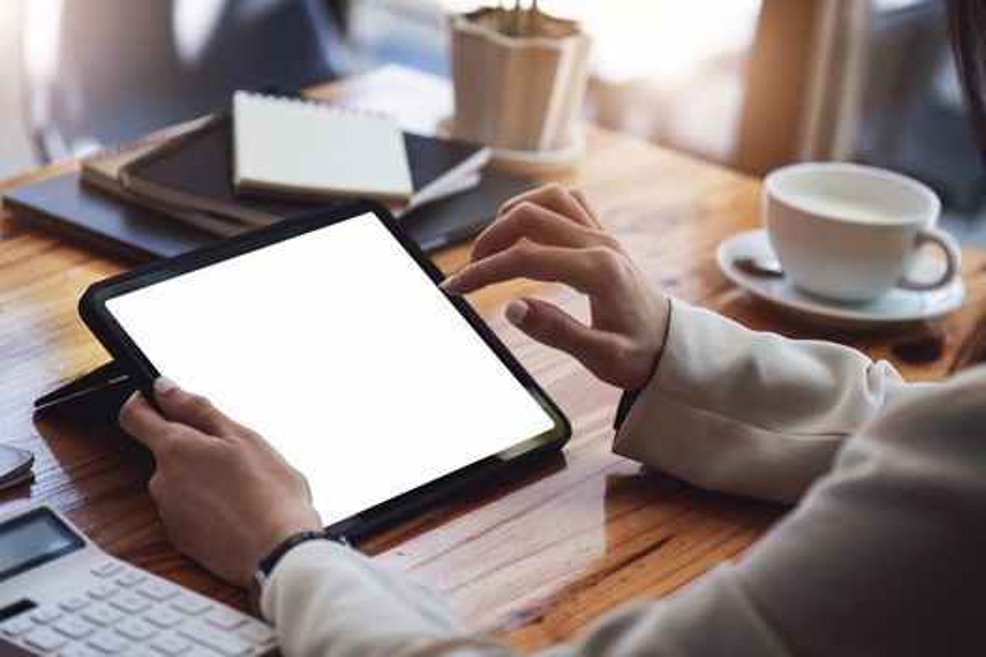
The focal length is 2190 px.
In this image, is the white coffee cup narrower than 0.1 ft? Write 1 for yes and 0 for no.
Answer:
0
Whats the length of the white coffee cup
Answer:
roughly 0.4 ft
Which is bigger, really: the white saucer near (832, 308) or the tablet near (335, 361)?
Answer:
the tablet
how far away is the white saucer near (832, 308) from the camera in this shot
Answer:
roughly 4.4 ft
